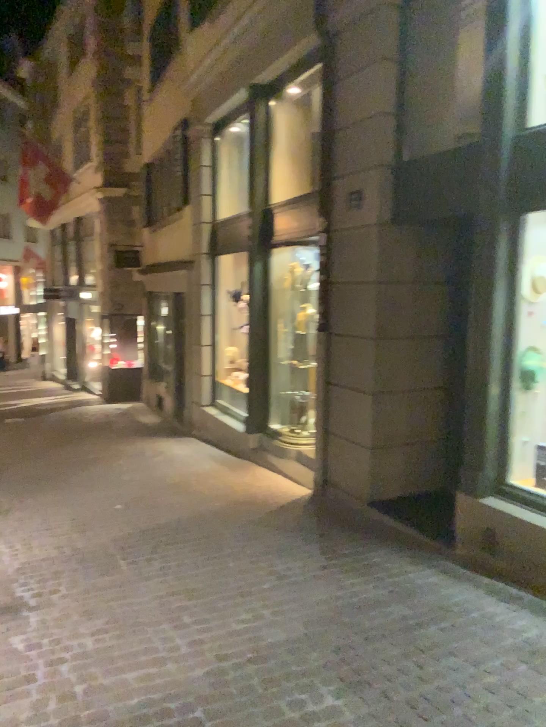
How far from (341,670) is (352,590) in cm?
89

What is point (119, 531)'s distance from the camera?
4.89 meters

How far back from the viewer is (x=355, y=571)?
398 cm

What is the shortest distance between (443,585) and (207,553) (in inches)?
64.8

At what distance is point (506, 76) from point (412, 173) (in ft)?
3.67

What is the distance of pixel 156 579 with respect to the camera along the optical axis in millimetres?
3924

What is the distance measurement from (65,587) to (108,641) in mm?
854

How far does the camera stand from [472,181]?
13.8 feet

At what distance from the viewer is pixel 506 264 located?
12.8 feet

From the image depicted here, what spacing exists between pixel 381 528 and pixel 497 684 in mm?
2091

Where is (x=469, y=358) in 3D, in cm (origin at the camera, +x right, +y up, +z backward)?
(134, -2, -410)

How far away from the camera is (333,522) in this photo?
4.93 meters

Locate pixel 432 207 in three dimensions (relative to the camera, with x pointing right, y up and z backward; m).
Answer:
(1.23, 1.13, -4.62)

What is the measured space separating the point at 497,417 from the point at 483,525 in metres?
0.73

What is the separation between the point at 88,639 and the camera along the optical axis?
124 inches

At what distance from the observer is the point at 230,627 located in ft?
10.6

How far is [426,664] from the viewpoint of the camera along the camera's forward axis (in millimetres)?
2842

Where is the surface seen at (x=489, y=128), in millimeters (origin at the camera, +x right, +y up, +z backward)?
(1431, 1502, -3980)
